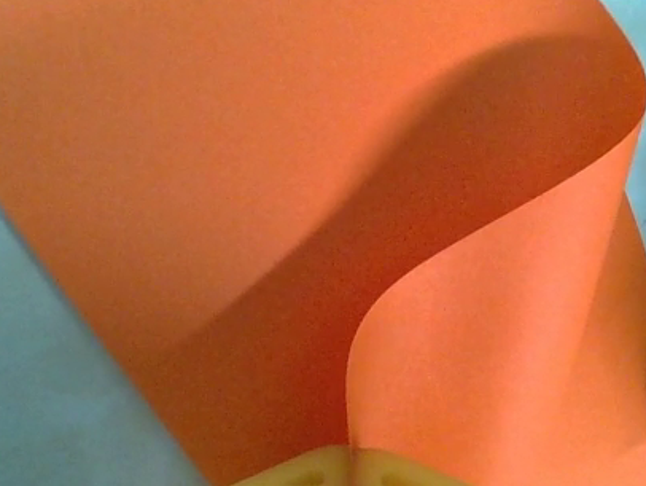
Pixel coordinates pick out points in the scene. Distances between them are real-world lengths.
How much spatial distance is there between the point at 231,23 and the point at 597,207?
62 mm

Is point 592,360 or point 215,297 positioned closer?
point 215,297

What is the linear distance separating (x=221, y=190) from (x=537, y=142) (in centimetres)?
5.4

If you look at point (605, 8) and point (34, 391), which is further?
point (605, 8)

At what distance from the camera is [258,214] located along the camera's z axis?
9.2 cm

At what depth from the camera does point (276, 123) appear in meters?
0.092

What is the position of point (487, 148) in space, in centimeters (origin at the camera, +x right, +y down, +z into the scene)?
(2.8, -1.6, 10.5)

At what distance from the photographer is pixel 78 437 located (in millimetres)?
84

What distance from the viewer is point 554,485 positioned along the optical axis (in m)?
0.126

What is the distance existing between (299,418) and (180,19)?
0.199 feet

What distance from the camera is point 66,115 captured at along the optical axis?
80 mm

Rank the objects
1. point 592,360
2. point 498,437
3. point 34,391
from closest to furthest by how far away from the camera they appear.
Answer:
point 34,391
point 498,437
point 592,360

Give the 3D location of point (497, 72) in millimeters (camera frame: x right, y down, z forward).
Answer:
(30, -29, 107)

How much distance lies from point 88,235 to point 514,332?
65 mm

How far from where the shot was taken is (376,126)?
0.099m

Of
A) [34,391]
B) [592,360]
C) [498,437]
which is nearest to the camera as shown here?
[34,391]

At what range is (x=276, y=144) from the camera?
92mm

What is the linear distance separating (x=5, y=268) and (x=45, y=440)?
0.023 meters

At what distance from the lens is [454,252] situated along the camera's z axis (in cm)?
9.5

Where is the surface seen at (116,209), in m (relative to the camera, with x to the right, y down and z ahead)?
(-0.027, -0.004, 0.083)

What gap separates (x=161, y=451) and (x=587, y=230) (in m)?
0.072

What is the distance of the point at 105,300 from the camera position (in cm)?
8.4

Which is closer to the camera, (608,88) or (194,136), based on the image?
(194,136)
